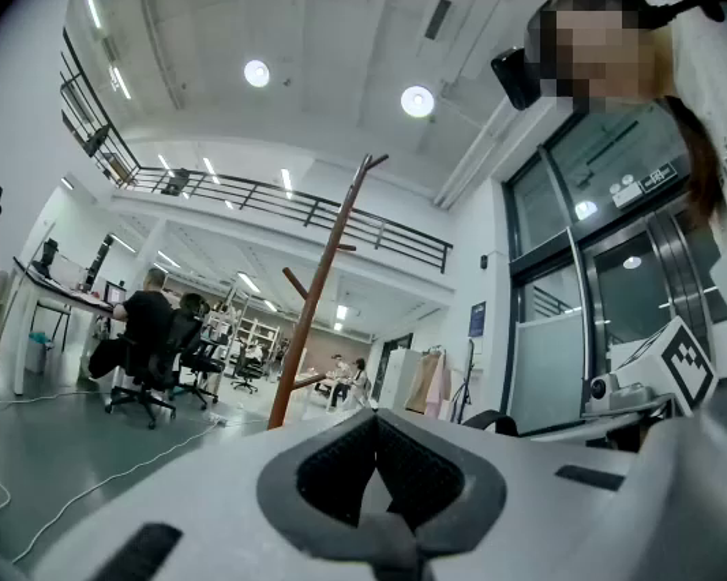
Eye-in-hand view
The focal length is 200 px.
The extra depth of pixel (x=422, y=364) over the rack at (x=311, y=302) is 190 centimetres.
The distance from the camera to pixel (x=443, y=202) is 416 centimetres.
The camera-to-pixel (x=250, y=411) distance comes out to 258 centimetres.
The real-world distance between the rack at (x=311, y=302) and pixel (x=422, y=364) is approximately 227 centimetres.
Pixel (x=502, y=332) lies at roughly 218 centimetres from the camera.
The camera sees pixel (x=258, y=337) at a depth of 513 centimetres.
